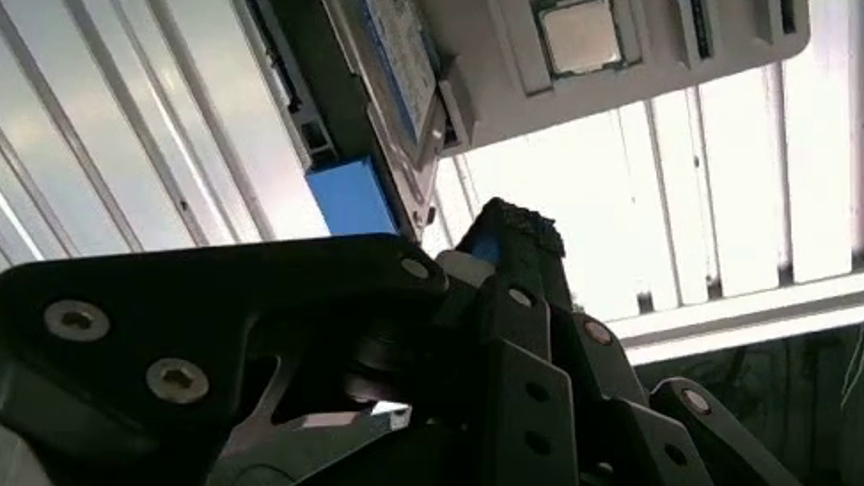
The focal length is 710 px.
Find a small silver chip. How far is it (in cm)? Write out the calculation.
Pixel: (581, 32)
Edge pixels: (547, 43), (614, 26)
Size in the image = sqrt((614 - 547)**2 + (43 - 26)**2) = 69 px
Actual size ~ 3.1 cm
Distance from the camera = focal length * actual size / size in the image = 710 * 3.1 / 69 = 31.9 cm
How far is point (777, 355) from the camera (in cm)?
142.5
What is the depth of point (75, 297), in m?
0.076
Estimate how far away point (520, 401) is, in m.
0.089
